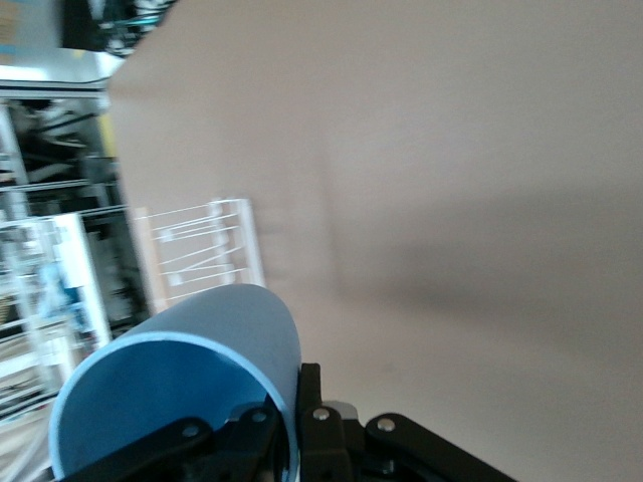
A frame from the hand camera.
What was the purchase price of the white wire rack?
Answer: The photo cannot show its price.
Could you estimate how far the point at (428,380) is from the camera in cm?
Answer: 53cm
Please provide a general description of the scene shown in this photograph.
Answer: A black gripper holds a light blue, open-topped cup by its wall in the lower part of the view. Behind it is a plain, beige-grey surface with a soft shadow, along with a white wire rack. Cluttered shelving or framework is visible along the left side.
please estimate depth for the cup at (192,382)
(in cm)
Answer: 19cm
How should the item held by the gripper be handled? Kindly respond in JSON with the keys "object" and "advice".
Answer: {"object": "light blue cup", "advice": "Maintain a steady, moderate grip on the wall, avoid squeezing hard enough to deform it, and turn it upright before placing it down."}
